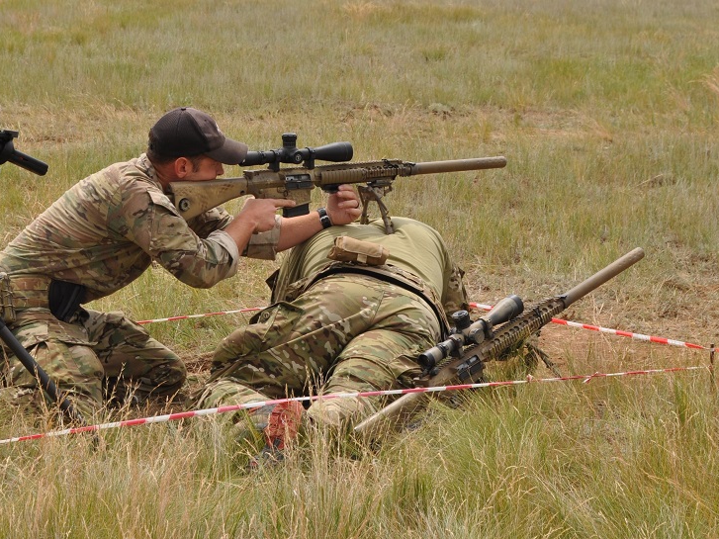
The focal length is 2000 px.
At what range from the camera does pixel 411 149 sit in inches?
809

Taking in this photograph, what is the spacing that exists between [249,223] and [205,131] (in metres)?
0.86

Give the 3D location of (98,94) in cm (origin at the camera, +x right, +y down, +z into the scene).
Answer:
(-322, -216, 2462)

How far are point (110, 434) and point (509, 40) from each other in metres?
26.1

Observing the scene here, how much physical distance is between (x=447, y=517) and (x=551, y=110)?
1981cm

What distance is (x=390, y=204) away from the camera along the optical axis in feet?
57.5

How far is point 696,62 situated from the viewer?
2951 centimetres

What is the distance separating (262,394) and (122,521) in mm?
3362

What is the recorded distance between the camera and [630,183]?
747 inches

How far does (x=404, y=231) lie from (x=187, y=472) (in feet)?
13.0

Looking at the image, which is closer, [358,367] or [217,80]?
[358,367]

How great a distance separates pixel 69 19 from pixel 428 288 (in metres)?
24.1

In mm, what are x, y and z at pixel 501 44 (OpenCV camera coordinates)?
(2323, -3663, 32702)

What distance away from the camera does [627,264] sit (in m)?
10.5

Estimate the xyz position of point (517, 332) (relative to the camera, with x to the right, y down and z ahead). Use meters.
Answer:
(0.75, 0.30, 9.48)

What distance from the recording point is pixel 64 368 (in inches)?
356

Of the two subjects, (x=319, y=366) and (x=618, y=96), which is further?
(x=618, y=96)

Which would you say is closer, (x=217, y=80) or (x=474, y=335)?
(x=474, y=335)

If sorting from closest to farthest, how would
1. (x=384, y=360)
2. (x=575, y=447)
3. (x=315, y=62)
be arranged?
(x=575, y=447), (x=384, y=360), (x=315, y=62)

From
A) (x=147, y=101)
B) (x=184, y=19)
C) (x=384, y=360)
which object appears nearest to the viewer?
(x=384, y=360)

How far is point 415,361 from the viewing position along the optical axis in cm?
903

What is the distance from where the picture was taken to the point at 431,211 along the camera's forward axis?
1703 centimetres

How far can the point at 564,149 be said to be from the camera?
21104 millimetres
